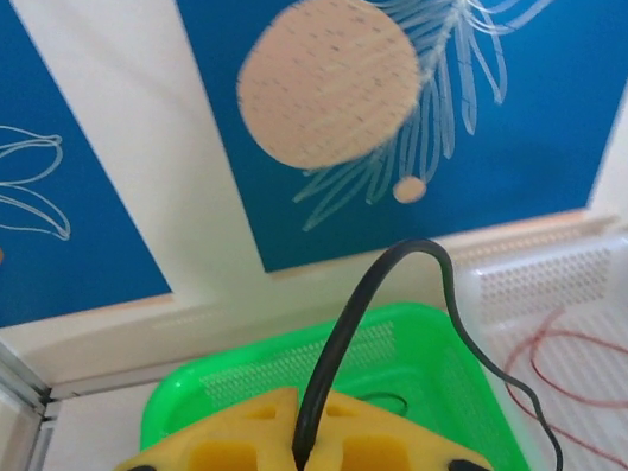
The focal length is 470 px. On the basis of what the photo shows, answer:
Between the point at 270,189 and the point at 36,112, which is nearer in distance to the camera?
the point at 36,112

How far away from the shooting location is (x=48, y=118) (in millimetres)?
421

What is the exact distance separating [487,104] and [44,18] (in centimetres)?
41.0

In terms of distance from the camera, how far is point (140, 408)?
628 millimetres

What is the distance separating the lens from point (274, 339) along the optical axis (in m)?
0.557

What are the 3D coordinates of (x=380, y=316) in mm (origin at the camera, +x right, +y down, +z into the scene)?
(79, 97, 564)

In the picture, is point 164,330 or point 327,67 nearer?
point 327,67

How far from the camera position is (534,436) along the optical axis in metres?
0.522

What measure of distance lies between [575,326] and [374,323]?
0.889 ft

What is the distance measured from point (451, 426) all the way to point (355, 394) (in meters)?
0.120

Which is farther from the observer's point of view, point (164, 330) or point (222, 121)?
point (164, 330)

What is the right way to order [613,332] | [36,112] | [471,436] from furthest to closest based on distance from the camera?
[613,332]
[471,436]
[36,112]

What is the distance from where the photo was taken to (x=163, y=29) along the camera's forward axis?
15.19 inches

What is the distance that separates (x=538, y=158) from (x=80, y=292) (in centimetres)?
57.1

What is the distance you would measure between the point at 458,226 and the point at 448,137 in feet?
0.444

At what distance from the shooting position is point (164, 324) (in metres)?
0.637

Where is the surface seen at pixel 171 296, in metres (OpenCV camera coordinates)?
(-0.186, 0.079, 0.602)

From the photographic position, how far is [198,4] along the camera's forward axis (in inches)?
14.84

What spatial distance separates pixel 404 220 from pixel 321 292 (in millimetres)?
153

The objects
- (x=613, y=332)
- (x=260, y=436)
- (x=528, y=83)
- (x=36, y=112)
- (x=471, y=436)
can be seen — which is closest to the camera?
(x=260, y=436)

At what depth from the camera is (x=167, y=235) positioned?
0.535 meters

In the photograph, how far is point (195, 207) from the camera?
51.3 cm

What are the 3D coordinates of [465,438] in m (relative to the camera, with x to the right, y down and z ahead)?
(0.168, 0.225, 0.519)
